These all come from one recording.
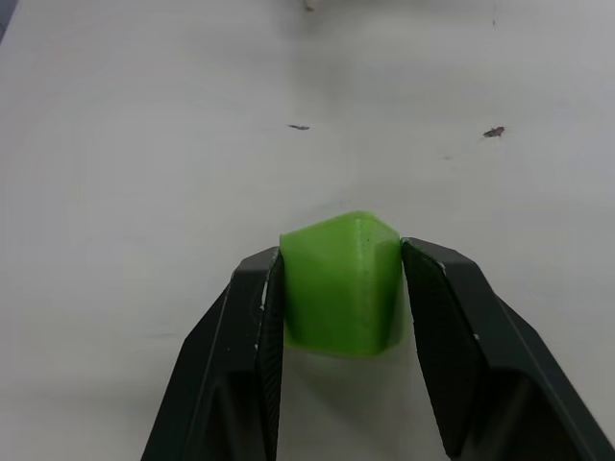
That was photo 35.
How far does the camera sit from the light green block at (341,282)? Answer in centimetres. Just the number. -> 8.3
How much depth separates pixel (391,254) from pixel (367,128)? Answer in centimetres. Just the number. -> 2.7
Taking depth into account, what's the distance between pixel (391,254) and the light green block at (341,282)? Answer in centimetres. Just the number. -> 1.6
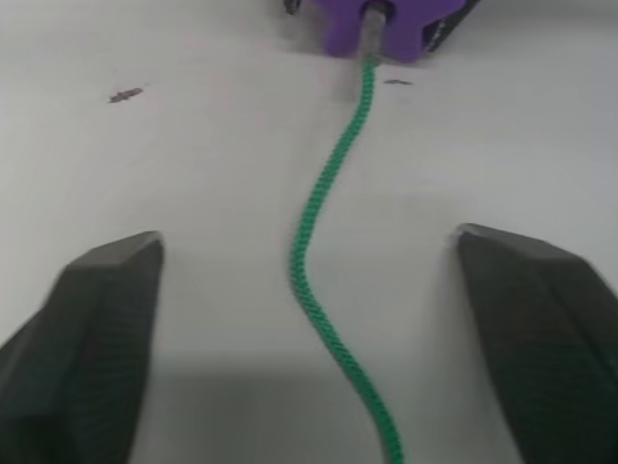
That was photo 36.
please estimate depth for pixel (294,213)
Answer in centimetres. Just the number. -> 11.2
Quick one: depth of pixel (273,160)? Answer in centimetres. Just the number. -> 11.7
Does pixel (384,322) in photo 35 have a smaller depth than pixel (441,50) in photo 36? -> Yes
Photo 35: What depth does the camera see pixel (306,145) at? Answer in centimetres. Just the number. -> 11.7
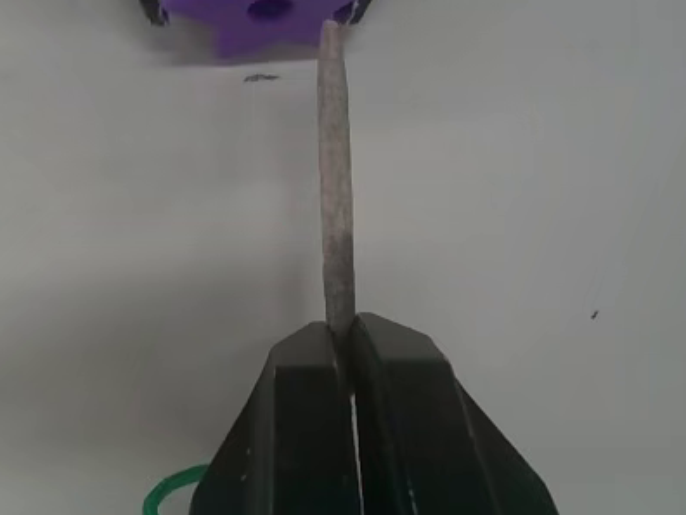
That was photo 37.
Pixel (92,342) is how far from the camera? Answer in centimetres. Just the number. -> 11.3
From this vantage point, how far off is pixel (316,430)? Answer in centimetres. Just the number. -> 6.8
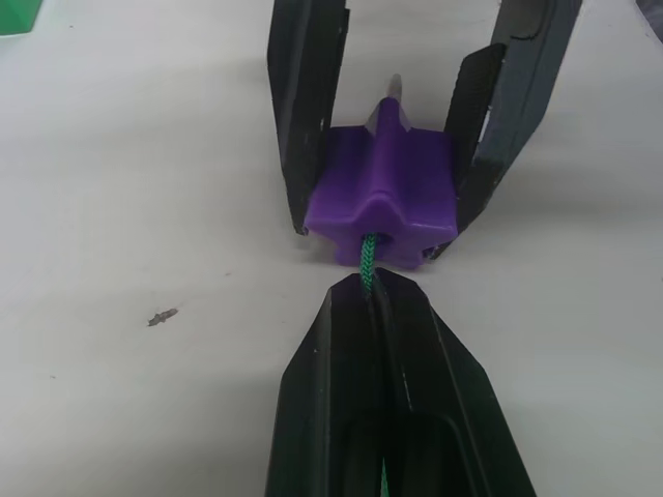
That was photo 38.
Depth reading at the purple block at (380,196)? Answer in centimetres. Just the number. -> 8.2
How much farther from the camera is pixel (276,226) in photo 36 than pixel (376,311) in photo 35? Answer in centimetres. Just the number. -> 2.9
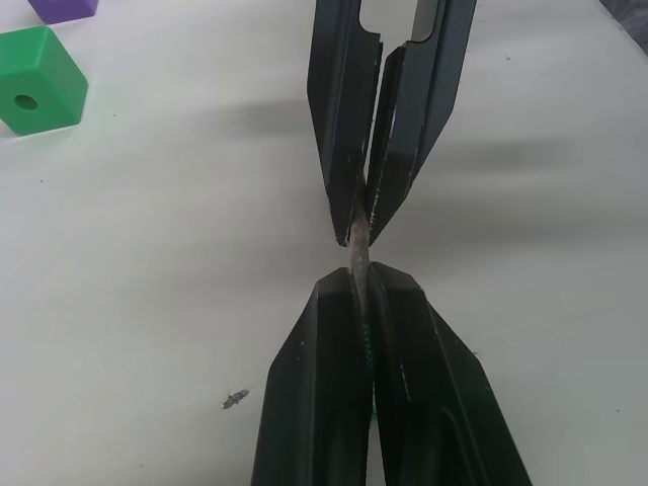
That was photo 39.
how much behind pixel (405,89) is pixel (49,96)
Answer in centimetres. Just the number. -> 8.3
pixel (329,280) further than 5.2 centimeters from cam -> Yes
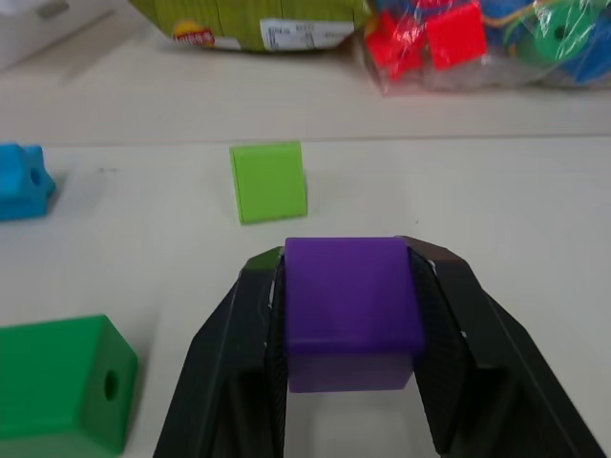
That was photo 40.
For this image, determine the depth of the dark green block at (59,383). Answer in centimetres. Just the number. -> 8.2
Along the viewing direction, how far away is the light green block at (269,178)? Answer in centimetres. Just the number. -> 15.6
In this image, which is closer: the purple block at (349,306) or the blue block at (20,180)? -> purple block
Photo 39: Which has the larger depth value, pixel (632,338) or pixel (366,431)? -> pixel (632,338)
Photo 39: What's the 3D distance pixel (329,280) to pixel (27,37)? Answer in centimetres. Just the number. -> 18.2
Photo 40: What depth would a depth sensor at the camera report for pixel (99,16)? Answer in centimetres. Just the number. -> 34.7
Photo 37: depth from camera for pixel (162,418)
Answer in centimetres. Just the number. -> 11.2
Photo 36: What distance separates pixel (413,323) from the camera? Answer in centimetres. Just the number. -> 10.4
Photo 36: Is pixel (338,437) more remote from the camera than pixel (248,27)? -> No
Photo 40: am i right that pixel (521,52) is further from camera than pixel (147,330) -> Yes
